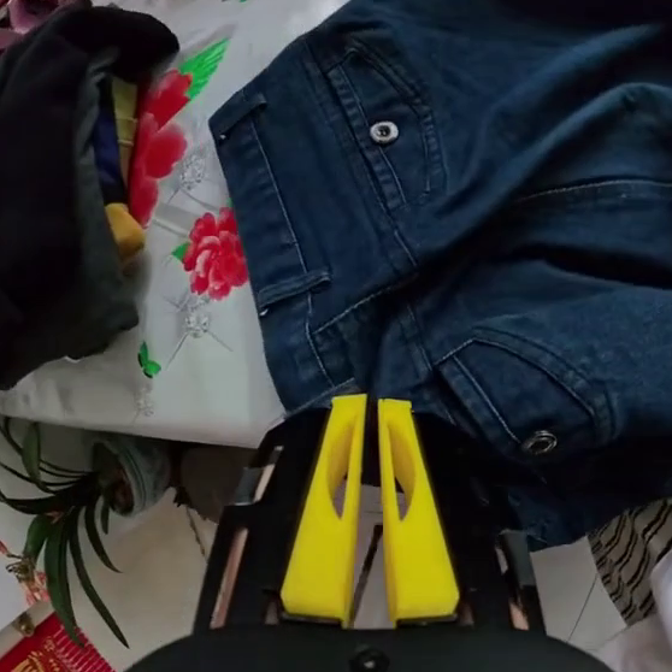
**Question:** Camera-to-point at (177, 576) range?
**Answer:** 1.662 m or so.

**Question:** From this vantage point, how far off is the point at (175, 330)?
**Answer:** That's 0.348 m.

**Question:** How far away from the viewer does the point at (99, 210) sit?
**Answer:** The camera is 0.272 m from the point at (99, 210).

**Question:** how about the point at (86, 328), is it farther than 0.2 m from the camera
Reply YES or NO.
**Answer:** YES

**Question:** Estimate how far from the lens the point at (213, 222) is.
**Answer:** Close to 0.326 m.

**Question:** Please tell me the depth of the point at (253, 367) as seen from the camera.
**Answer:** Looks like 0.313 m.

